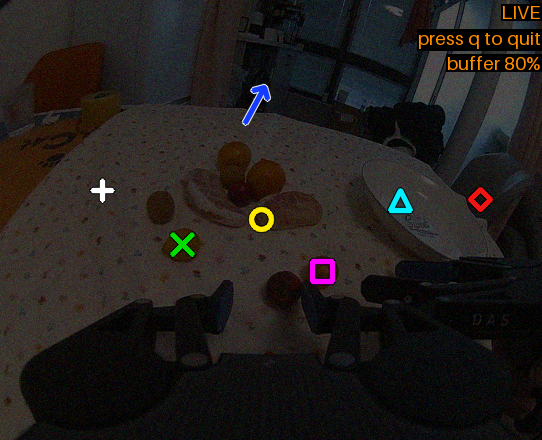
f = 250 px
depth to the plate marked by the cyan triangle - 12.7 inches
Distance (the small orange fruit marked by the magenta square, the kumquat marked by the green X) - 4.2 inches
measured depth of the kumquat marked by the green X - 7.0 inches
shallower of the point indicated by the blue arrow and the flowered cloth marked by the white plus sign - The flowered cloth marked by the white plus sign
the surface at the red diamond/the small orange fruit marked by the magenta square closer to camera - The small orange fruit marked by the magenta square
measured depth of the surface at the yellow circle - 8.9 inches
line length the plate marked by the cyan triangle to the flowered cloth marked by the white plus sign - 14.4 inches
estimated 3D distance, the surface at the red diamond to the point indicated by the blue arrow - 66.6 inches
